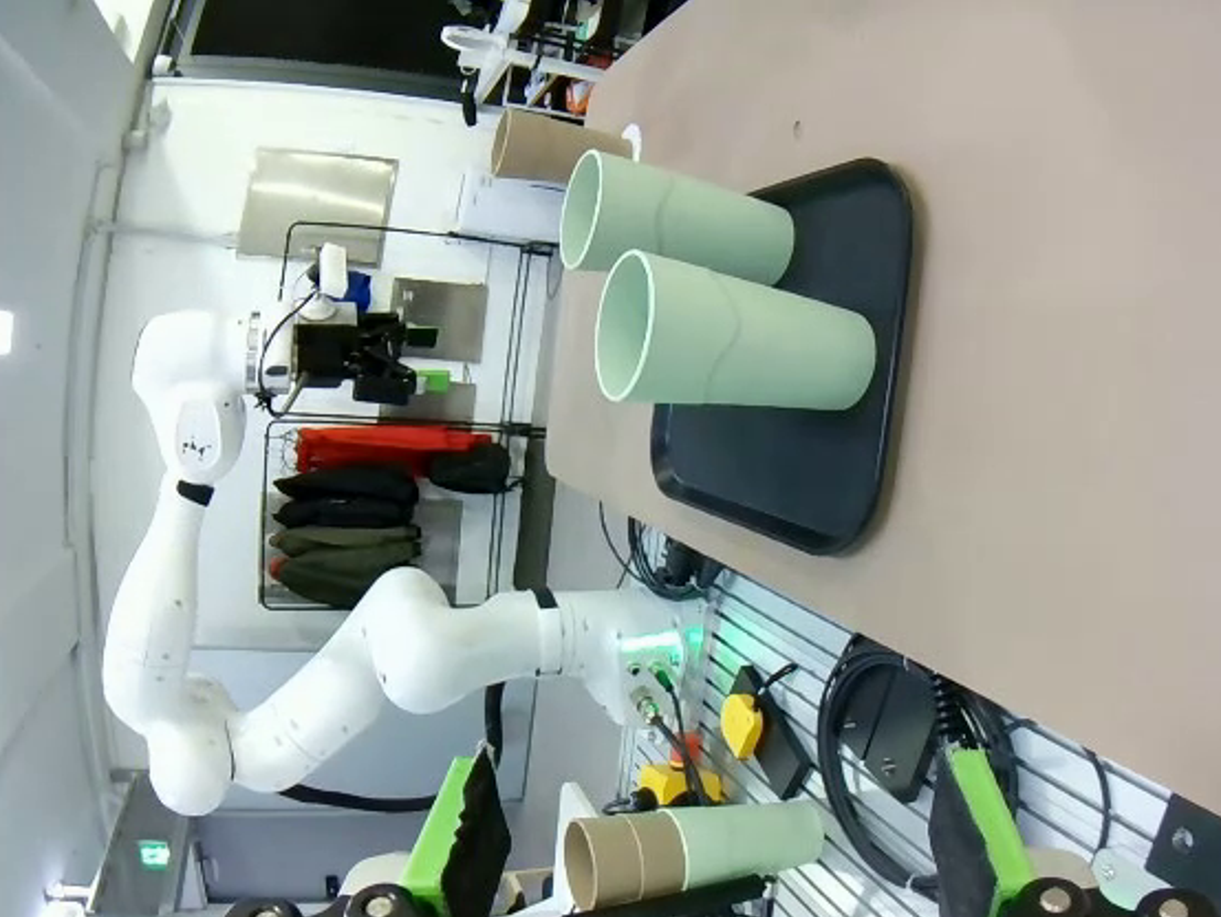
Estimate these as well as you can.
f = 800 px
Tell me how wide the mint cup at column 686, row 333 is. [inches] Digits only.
2.9
